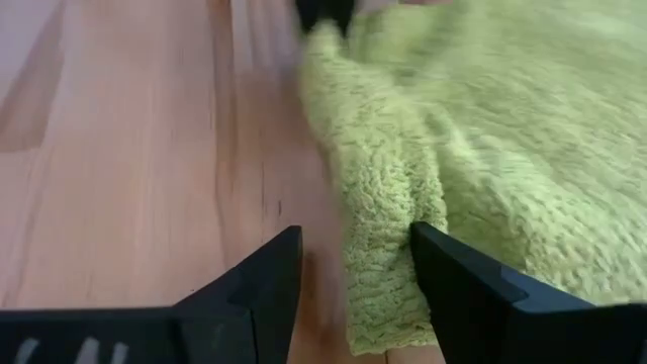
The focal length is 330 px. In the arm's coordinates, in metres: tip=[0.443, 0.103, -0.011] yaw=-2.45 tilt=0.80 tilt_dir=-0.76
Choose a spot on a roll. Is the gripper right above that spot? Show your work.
Roll: at (389, 242)
Where the gripper would land: (360, 238)
Offset right in the image: about 0.010 m
Offset up in the image: about -0.004 m
Image right, in the arm's axes = (cos(yaw), sin(yaw)) = (cos(-2.45), sin(-2.45)) = (-0.770, -0.638)
Image up, in the arm's axes = (-sin(yaw), cos(yaw)) = (0.638, -0.770)
Move = offset right * image right + offset up * image up = 0.010 * (-0.770, -0.638) + (-0.004) * (0.638, -0.770) = (-0.010, -0.003) m
New position = tip + move = (0.443, 0.103) + (-0.010, -0.003) = (0.433, 0.100) m
Length of the move = sqrt((-0.010)^2 + (-0.003)^2) = 0.010 m
Lined up (within 0.02 m)? 0.010 < 0.02, so yes
